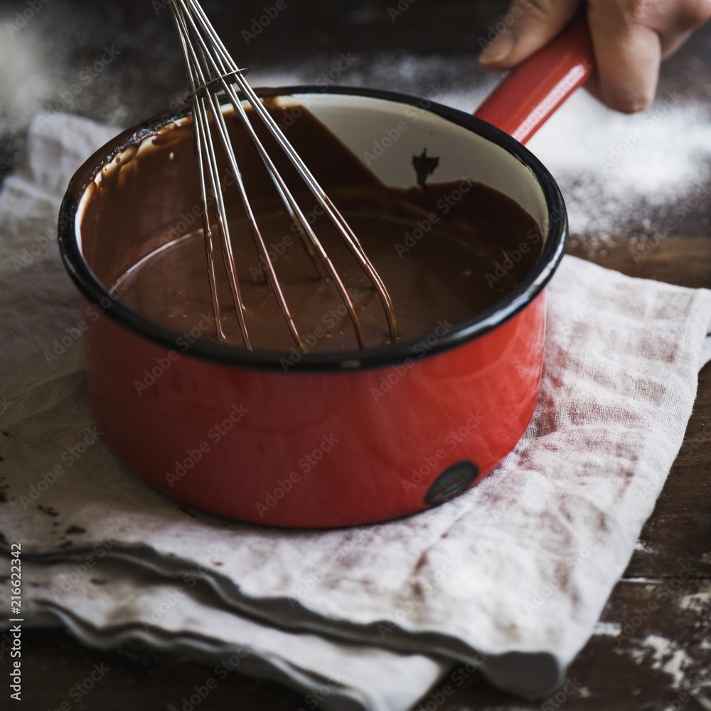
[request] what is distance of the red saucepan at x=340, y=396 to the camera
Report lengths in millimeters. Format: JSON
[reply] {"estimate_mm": 396}
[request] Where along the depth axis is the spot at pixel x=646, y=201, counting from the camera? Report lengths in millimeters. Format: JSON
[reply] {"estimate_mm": 574}
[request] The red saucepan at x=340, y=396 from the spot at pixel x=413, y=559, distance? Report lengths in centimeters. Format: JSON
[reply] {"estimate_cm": 6}
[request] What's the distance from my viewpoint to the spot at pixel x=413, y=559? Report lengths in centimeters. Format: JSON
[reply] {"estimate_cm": 42}
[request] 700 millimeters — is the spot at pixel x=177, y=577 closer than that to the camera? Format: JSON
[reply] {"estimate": true}
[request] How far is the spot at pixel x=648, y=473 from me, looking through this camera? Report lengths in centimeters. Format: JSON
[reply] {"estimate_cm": 44}
